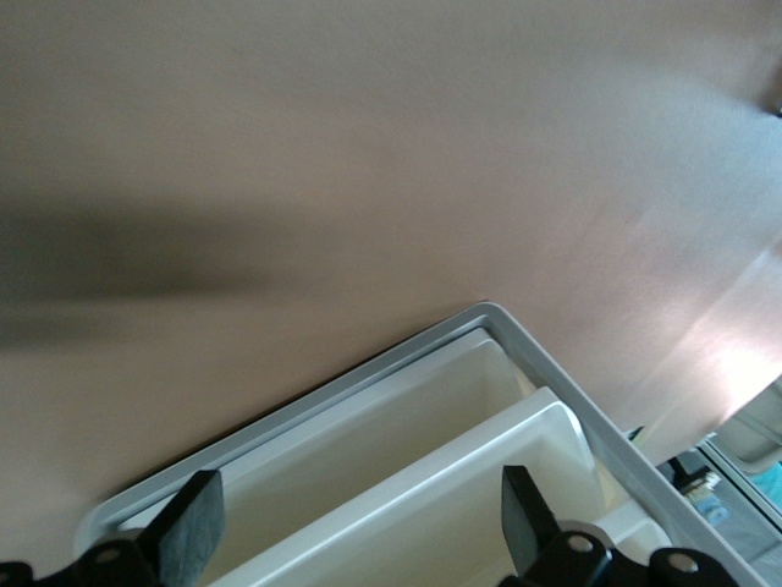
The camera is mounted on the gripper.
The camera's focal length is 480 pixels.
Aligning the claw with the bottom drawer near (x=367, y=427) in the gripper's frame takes 0.3 inches to the left and 1.2 inches down.
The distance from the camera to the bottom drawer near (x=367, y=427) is 11.7 inches.
